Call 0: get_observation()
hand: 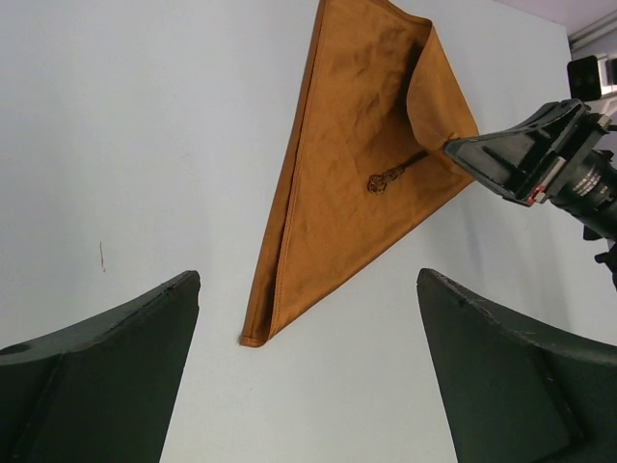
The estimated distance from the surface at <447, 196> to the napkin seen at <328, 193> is 0.19 metres.
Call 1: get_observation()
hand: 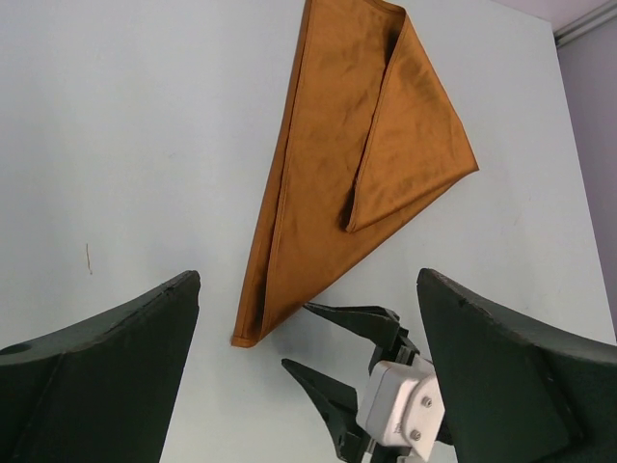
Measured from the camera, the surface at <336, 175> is 0.44 metres away.
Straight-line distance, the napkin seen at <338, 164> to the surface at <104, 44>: 0.26 metres.
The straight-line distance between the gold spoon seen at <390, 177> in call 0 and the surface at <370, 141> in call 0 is 0.05 metres.
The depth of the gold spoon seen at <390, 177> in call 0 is 0.47 metres.
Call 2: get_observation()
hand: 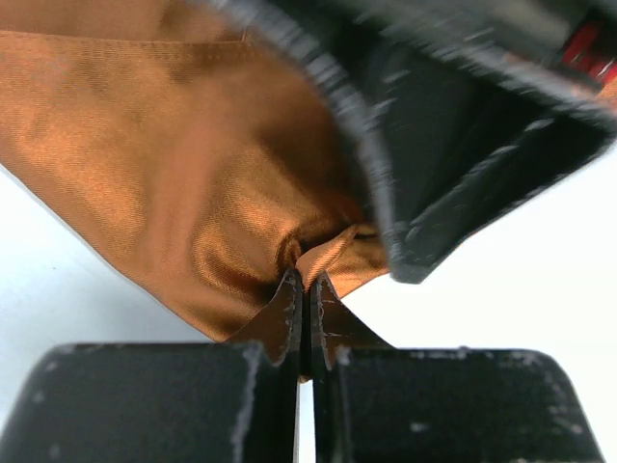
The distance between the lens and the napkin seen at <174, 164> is 0.15 metres.
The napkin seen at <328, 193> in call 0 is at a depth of 0.43 metres.
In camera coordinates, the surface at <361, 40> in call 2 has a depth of 0.07 metres.
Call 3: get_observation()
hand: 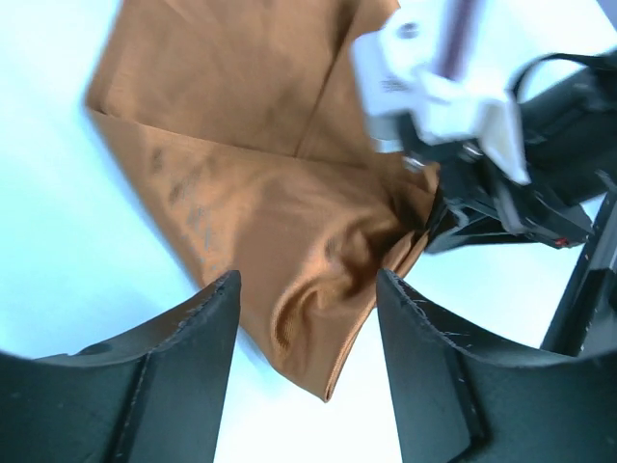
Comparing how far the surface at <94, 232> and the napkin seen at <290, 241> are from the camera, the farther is the napkin seen at <290, 241>.
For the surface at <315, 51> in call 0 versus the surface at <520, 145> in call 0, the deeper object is the surface at <315, 51> in call 0.
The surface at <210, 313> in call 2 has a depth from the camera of 0.14 metres.
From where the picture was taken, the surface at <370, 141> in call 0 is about 0.46 metres away.
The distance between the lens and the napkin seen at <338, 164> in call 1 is 0.44 metres.
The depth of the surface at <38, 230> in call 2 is 0.14 metres.
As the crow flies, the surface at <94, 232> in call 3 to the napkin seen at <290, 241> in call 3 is 0.10 metres.
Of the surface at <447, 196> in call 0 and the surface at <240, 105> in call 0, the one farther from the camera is the surface at <447, 196> in call 0.
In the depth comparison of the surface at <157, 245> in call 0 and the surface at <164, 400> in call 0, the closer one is the surface at <164, 400> in call 0.
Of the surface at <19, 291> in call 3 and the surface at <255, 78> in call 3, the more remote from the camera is the surface at <255, 78> in call 3.
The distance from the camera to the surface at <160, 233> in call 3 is 0.21 metres.
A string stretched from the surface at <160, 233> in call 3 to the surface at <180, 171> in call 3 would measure 0.04 metres.
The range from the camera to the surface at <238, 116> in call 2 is 0.15 metres.
